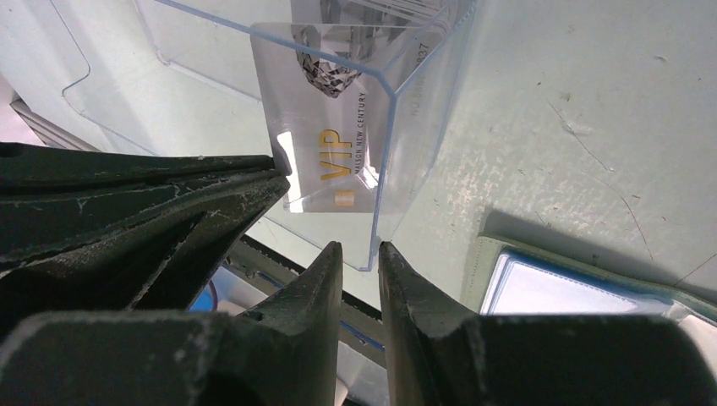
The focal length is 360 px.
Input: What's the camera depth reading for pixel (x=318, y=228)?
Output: Somewhere near 29.0 centimeters.
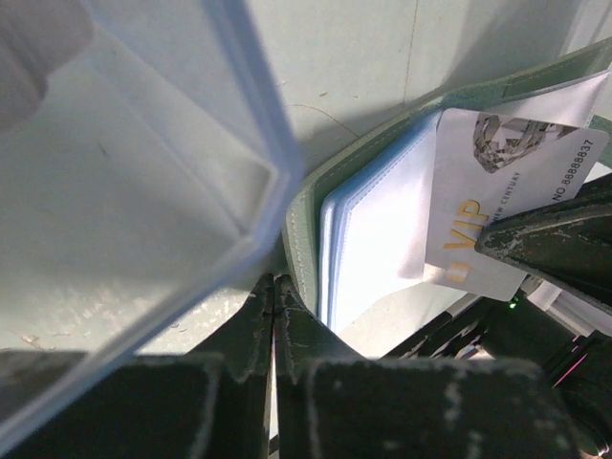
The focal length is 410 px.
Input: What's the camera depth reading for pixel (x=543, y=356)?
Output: Somewhere near 35.5 centimeters.
